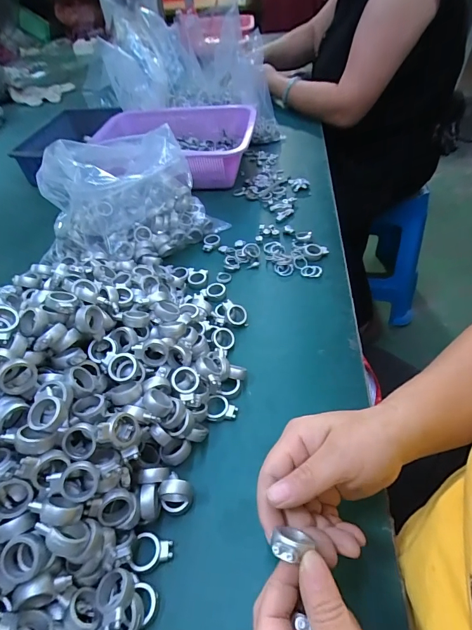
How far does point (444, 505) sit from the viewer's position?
254mm

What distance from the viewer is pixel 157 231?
52.1 centimetres

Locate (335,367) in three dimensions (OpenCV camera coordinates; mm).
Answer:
(107, 56, 385)

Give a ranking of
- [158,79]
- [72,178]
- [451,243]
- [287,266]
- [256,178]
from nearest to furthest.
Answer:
[72,178]
[287,266]
[256,178]
[158,79]
[451,243]

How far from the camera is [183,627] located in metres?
0.25

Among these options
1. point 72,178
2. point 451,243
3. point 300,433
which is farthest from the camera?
point 451,243

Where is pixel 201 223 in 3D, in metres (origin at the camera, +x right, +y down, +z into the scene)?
(-0.053, -0.140, 0.549)

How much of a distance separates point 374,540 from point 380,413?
0.342 feet

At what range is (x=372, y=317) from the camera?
3.874 feet

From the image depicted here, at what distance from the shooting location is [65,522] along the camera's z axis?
0.781 feet

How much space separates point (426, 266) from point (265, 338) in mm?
1293

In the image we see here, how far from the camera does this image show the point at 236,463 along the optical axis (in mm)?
323

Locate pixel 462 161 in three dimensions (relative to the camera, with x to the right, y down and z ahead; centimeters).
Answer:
(103.6, -70.2, 165.1)

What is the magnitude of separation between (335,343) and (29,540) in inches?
12.60

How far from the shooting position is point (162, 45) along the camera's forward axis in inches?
29.19

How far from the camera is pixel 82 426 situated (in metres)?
0.27

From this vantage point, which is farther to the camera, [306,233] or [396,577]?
[306,233]

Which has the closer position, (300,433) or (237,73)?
(300,433)

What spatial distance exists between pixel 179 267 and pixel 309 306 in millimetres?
189

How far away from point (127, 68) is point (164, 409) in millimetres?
724

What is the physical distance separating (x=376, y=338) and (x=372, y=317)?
0.274 feet

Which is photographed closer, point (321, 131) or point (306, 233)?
point (306, 233)

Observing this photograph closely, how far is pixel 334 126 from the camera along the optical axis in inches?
30.19
